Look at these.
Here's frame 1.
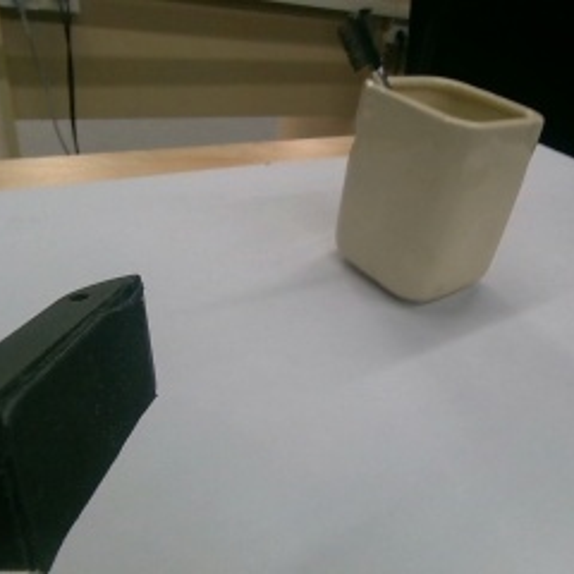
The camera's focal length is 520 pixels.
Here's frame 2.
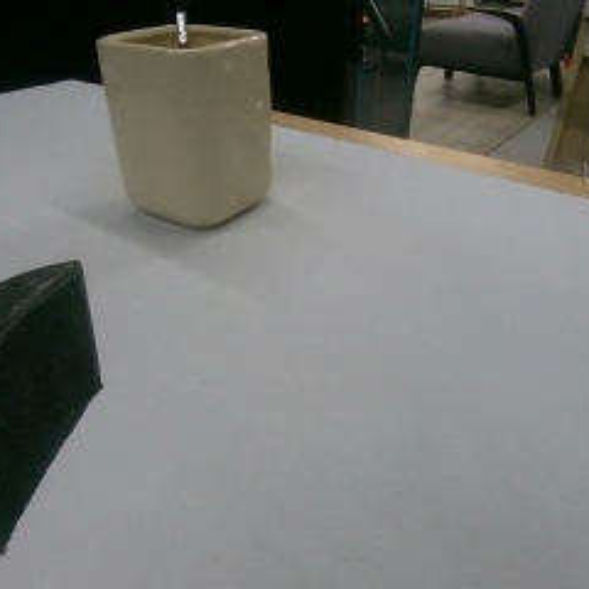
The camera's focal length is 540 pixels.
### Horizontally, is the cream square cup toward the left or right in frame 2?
left

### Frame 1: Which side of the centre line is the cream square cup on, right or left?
right

